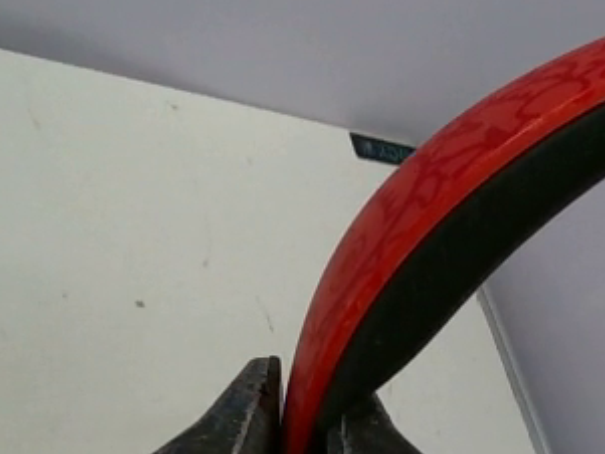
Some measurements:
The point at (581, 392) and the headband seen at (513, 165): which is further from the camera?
point at (581, 392)
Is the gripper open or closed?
Closed on the band
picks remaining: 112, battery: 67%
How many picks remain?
There are 112 picks remaining.
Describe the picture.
A glossy red band with a dark inner side curves up from dark gripper fingers, in front of a scuffed white surface with a small dark label near its edge.
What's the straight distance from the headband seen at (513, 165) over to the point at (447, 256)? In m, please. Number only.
0.015
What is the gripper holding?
A curved red and black band
